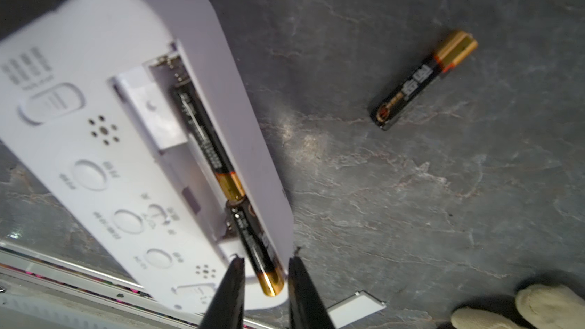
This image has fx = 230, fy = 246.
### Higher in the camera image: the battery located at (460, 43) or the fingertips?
In the camera image, the battery located at (460, 43) appears higher than the fingertips.

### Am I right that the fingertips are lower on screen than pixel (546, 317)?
No.

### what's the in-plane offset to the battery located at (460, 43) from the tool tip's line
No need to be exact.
In the plane perpendicular to the gripper's axis, the tool must move to align with the battery located at (460, 43) by 3 in to the right and 3 in up.

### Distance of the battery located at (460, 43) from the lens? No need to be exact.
Along the camera's viewing axis, the battery located at (460, 43) is 3 in out.

